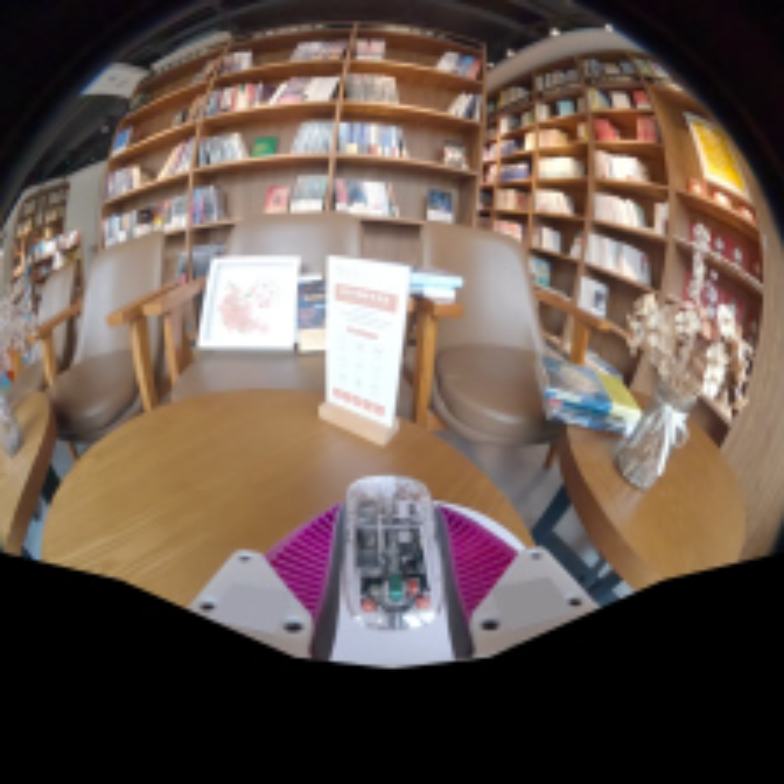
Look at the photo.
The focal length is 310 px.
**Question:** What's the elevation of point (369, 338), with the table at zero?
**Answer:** 13.1 centimetres.

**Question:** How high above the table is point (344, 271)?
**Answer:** 20.4 centimetres.

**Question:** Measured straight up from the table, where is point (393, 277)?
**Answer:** 20.7 centimetres.

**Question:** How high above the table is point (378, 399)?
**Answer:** 5.5 centimetres.

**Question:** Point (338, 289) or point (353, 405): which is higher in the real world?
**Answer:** Point (338, 289).

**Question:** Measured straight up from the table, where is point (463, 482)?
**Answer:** 0.0 centimetres.

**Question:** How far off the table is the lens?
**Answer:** 25.8 centimetres.

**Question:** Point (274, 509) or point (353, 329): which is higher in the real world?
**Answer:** Point (353, 329).

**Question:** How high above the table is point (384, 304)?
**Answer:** 17.5 centimetres.

